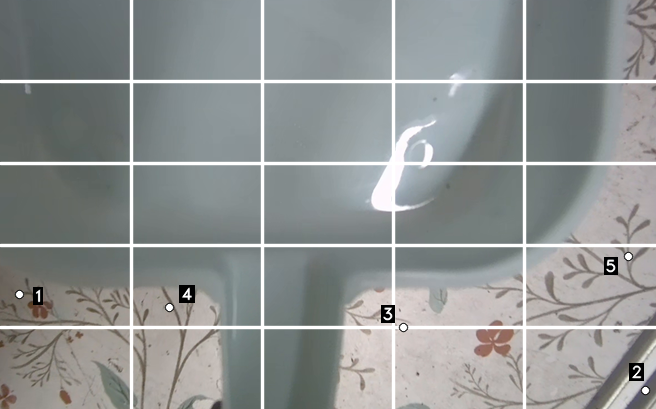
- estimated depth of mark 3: 7.6 inches.
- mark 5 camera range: 7.8 inches.
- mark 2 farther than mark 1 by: 1.3 inches.
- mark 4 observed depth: 7.2 inches.
